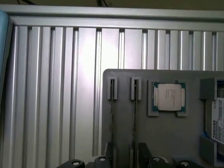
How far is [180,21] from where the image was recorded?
27.0 cm

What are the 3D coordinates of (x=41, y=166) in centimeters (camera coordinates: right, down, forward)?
(-11.7, 13.7, 25.1)

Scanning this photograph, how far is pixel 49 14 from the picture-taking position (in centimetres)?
27.1

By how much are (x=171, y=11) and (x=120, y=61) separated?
12.6cm

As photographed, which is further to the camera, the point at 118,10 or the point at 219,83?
the point at 118,10

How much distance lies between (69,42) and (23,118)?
0.150 m

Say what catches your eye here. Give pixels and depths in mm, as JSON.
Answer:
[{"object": "grey parts tray", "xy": [173, 138], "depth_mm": 247}, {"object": "processor chip", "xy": [169, 97], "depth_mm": 238}]

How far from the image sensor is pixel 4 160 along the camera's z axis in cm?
25.2

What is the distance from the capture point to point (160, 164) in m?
0.091

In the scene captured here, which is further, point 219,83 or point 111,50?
point 111,50

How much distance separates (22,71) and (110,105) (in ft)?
0.528

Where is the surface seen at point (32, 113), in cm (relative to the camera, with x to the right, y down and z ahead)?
(-13.5, 5.0, 25.8)

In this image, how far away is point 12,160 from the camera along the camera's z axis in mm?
252

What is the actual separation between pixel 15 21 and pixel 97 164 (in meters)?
0.285

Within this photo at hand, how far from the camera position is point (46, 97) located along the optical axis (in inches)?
10.24

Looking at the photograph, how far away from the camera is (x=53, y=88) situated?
0.261 m

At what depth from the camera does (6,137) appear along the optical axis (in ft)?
0.835

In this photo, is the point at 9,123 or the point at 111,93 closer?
the point at 111,93
